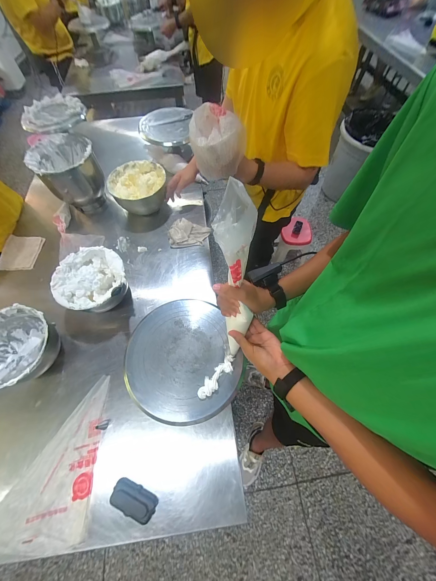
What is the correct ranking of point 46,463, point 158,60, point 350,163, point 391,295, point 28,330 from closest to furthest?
point 391,295 < point 46,463 < point 28,330 < point 158,60 < point 350,163

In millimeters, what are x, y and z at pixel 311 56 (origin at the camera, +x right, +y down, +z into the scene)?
(210, -527, 488)

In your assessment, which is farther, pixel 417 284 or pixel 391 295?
pixel 391 295

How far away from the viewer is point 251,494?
3.543 feet

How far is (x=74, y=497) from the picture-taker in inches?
20.26

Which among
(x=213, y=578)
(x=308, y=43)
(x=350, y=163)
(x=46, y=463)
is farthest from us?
(x=350, y=163)

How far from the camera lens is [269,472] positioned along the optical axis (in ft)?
3.64

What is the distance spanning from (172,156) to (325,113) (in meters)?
0.67

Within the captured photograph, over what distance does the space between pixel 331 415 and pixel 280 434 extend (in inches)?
14.90

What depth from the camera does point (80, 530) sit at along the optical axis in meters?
0.49

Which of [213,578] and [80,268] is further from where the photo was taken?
[213,578]

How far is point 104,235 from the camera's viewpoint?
856 mm

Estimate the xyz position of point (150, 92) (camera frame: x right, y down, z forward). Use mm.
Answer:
(-448, -1313, 1438)

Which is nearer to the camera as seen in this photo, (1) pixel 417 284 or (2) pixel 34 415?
(1) pixel 417 284

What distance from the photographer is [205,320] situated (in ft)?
1.85

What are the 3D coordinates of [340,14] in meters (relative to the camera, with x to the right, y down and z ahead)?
(0.269, -0.607, 0.475)

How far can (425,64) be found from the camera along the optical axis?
5.411ft

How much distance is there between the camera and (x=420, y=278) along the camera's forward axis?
0.22 meters

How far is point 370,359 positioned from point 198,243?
681 mm

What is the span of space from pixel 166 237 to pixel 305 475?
52.88 inches

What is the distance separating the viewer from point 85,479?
52.9cm

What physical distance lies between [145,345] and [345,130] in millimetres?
2025

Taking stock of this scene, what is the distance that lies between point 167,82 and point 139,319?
1.55 metres
